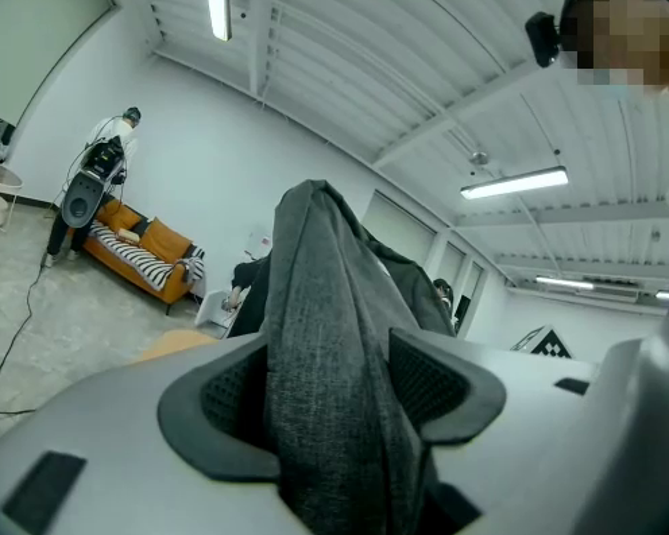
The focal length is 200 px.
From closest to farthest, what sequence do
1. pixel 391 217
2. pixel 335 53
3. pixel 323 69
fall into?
pixel 335 53
pixel 323 69
pixel 391 217

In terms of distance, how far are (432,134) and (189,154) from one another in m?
2.621

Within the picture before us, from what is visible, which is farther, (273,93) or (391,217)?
(391,217)

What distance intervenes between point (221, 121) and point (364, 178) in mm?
1985

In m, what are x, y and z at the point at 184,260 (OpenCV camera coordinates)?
(-1.338, -0.027, 1.587)

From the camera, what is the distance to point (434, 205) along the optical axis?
2.831 m

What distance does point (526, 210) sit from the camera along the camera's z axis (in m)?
1.727

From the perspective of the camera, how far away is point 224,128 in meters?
1.905

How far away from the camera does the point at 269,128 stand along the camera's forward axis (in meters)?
2.073

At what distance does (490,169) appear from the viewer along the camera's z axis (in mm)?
1445

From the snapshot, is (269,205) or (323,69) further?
(269,205)

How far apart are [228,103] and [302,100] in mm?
943

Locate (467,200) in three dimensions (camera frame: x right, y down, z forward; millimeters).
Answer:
(1865, -901, 2430)

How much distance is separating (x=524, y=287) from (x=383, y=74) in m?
5.771

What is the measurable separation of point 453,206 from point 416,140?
1549 mm

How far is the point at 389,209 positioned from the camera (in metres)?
2.883

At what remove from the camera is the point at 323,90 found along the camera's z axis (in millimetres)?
1634

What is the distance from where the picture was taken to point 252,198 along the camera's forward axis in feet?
7.127

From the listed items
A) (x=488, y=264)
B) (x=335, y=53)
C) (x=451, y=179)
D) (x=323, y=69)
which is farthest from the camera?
(x=488, y=264)

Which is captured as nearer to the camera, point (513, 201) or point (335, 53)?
point (335, 53)

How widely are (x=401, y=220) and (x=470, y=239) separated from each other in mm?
1535

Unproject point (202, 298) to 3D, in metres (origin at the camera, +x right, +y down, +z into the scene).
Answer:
(-1.521, 0.394, 2.154)

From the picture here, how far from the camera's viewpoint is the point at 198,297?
7.021ft
